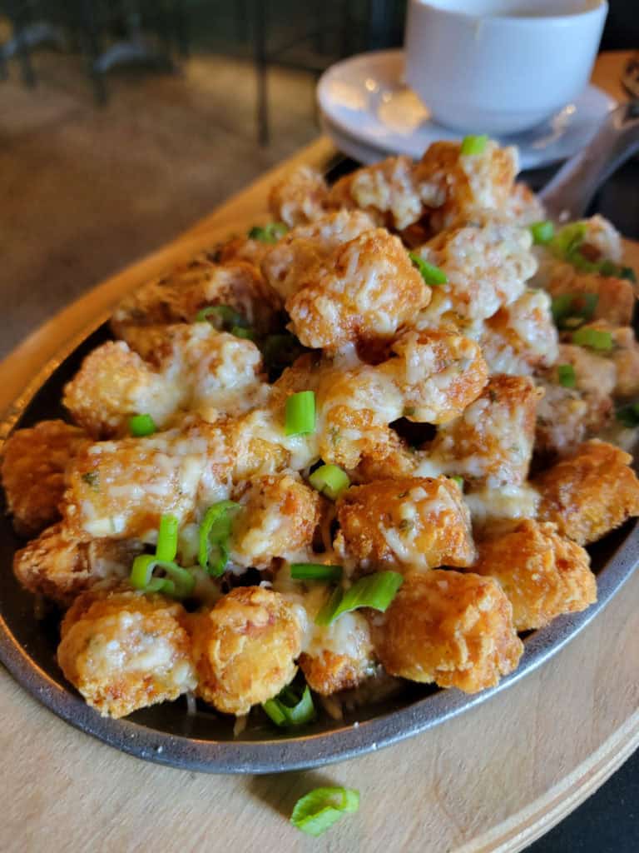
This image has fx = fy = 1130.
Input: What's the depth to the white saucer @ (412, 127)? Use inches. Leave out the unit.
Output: 20.0
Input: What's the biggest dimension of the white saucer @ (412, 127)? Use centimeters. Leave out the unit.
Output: 12.6
